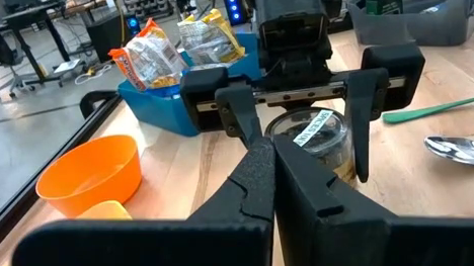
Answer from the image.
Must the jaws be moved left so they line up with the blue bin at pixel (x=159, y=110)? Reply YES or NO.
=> YES
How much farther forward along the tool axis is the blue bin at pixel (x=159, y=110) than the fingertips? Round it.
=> 35 centimetres
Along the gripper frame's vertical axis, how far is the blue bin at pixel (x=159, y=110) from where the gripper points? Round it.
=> down by 14 centimetres
